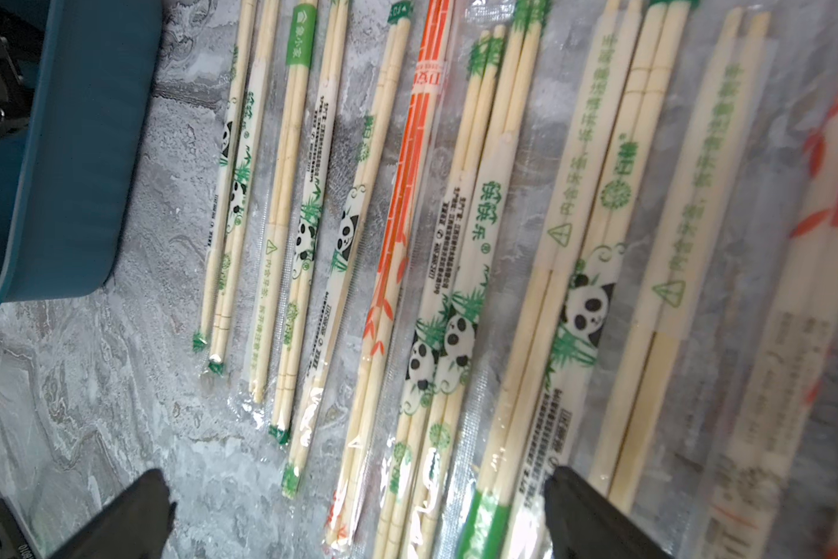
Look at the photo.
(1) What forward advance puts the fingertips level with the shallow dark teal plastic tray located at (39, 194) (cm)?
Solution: 15.8 centimeters
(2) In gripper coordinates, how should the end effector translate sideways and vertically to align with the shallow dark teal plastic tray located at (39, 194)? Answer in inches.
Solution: Left by 7.4 inches, up by 0.8 inches
